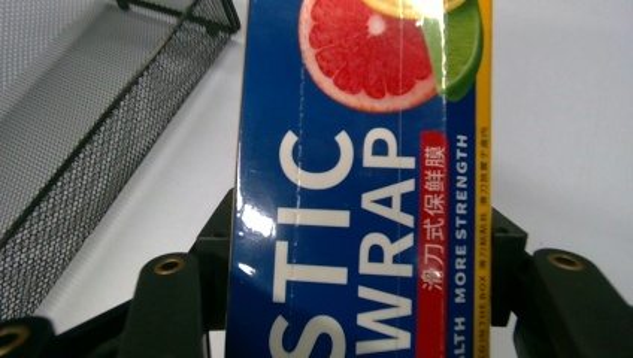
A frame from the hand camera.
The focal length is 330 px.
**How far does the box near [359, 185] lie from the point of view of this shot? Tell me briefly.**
7.0 centimetres or so.

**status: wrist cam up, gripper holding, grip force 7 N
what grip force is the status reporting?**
7 N

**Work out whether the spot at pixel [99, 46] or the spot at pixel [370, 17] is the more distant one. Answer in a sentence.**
The spot at pixel [99, 46] sits farther back.

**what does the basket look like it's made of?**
It looks like black metal wire mesh.

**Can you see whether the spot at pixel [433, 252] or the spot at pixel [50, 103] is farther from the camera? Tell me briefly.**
Probably the spot at pixel [50, 103].

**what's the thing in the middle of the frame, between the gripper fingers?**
a box of plastic wrap

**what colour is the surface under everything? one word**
White

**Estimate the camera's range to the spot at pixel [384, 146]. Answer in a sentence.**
Its depth is about 7.0 centimetres.

